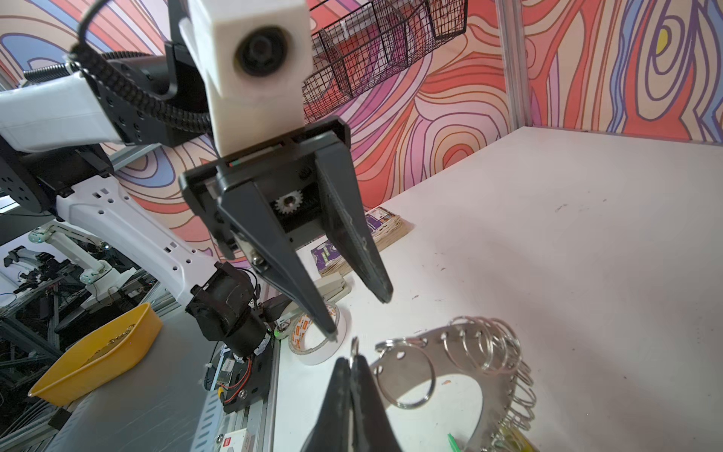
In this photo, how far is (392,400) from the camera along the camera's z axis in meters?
0.117

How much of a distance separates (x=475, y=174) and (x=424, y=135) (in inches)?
6.75

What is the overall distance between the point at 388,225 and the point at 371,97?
0.306m

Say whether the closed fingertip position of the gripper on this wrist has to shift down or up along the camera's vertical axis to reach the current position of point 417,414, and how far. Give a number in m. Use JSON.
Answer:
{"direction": "down", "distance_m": 0.134}

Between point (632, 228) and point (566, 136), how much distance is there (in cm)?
30.2

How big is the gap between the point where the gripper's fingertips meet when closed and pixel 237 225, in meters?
0.081

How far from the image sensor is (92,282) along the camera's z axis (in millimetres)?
940

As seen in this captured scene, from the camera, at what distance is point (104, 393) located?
52.6 cm

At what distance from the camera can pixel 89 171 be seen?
32.7 centimetres

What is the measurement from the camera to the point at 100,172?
337mm

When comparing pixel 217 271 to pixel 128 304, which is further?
pixel 128 304

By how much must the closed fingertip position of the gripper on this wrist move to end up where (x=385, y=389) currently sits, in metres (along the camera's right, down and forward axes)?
(0.016, 0.020, 0.022)

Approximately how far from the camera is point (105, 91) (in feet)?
0.706

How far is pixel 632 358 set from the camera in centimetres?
22.6

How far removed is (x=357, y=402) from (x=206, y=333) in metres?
0.393

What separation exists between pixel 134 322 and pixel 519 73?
1.119 meters

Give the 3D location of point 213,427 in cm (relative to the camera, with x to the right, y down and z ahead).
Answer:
(-19.0, 26.4, 35.4)

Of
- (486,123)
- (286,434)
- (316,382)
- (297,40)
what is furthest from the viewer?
(486,123)

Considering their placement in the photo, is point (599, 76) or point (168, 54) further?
point (599, 76)

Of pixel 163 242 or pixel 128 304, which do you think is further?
pixel 128 304

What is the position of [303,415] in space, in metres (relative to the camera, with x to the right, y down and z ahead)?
(-0.057, 0.220, 0.315)

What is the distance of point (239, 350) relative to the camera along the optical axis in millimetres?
404

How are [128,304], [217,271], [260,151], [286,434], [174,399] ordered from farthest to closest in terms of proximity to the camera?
[128,304] → [174,399] → [217,271] → [286,434] → [260,151]

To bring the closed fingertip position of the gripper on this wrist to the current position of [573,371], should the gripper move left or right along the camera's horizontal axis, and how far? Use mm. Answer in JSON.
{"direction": "right", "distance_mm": 210}

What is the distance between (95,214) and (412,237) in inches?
19.02

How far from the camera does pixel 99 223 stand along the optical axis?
0.320 metres

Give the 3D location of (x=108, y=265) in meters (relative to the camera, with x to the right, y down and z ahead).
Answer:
(-0.940, 0.147, 0.985)
